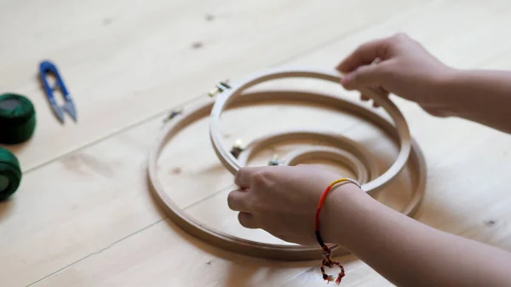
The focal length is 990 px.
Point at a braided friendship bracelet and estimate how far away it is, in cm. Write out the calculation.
Pixel: (319, 239)
Edge pixels: (327, 281), (332, 181)
Apparent size = sqrt((332 - 327)**2 + (281 - 181)**2) = 100 px
Real size ~ 9.2 cm
Distance from the camera = focal length * real size / apparent size = 990 * 9.2 / 100 = 91.1 cm
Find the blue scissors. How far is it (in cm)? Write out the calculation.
Pixel: (57, 85)
Edge pixels: (43, 61), (75, 122)
Apparent size = sqrt((75 - 43)**2 + (122 - 61)**2) = 69 px
Real size ~ 8.1 cm
Distance from the camera = focal length * real size / apparent size = 990 * 8.1 / 69 = 116.2 cm
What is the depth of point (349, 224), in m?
0.87
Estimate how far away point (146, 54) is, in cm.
124.8
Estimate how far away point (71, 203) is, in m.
1.04
